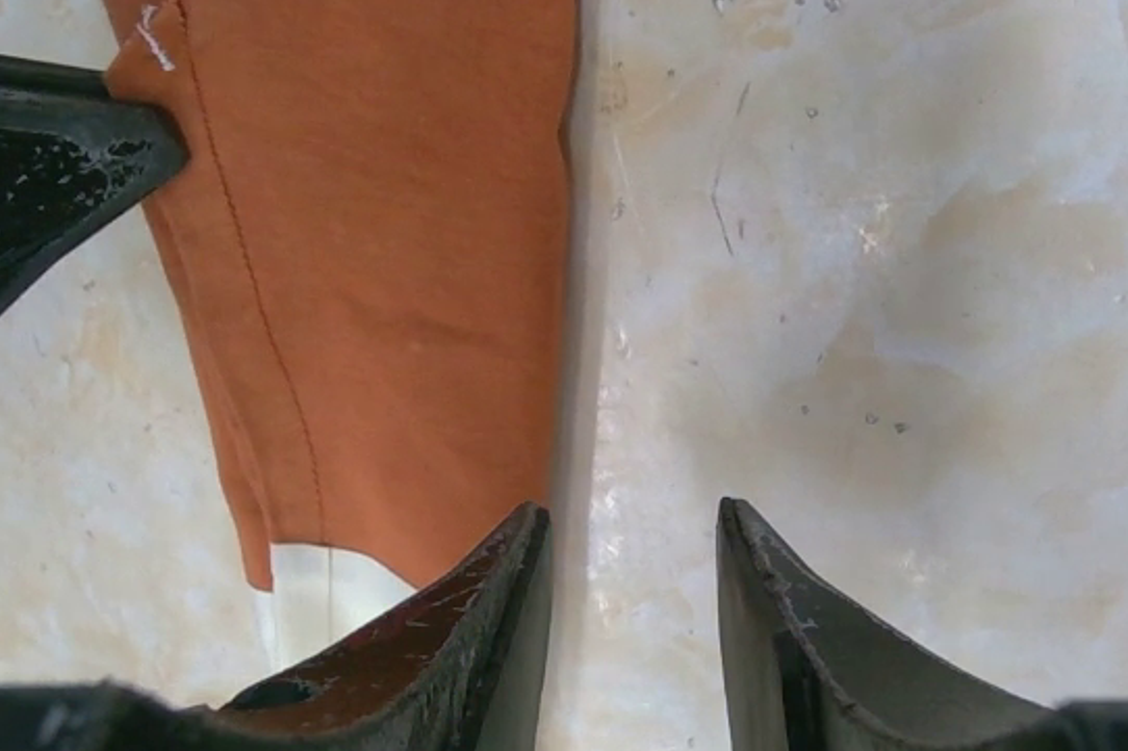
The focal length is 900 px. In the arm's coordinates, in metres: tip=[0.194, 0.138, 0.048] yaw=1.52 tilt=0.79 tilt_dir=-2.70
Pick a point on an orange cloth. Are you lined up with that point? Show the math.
Orange cloth: at (348, 53)
Going straight down, the gripper lands at: (718, 461)
Offset right in the picture ≈ -0.063 m
Offset up in the picture ≈ 0.079 m
Picture right, in the arm's axes = (cos(yaw), sin(yaw)) = (cos(1.52), sin(1.52)) = (0.051, 0.999)
Picture up, in the arm's axes = (-sin(yaw), cos(yaw)) = (-0.999, 0.051)
Move = offset right × picture right + offset up × picture up = -0.063 × (0.051, 0.999) + 0.079 × (-0.999, 0.051) = (-0.082, -0.059) m
New position = tip + move = (0.194, 0.138) + (-0.082, -0.059) = (0.112, 0.079) m
Length of the move = √((-0.082)² + (-0.059)²) = 0.101 m
Lined up (within 0.02 m)? 0.101 ≥ 0.02, so no
